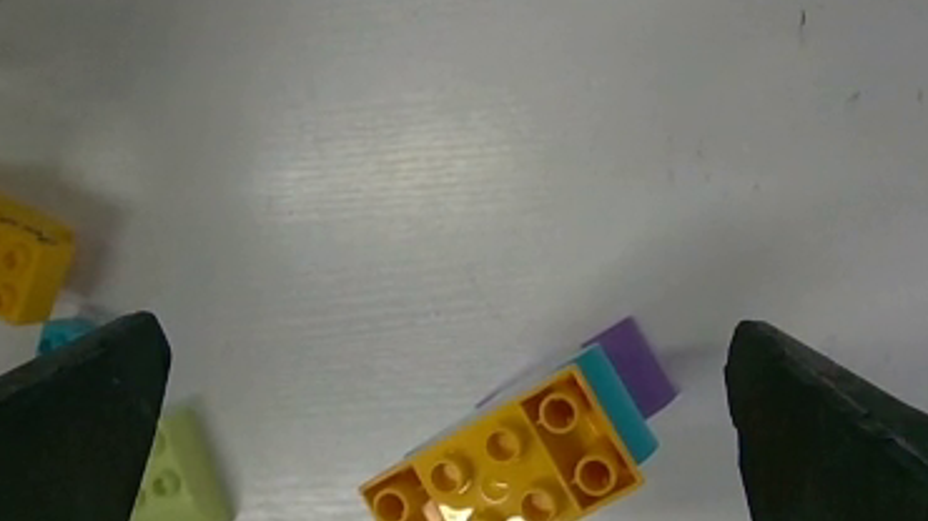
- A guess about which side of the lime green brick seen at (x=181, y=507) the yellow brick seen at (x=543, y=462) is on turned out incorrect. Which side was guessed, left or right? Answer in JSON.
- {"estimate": "left"}
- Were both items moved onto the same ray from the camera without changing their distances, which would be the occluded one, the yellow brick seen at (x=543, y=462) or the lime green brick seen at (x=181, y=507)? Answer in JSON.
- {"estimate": "the lime green brick"}
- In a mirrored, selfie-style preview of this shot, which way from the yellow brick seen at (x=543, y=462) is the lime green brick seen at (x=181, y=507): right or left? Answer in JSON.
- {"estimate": "right"}
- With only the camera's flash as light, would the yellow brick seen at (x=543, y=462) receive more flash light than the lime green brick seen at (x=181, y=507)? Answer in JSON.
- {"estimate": "yes"}
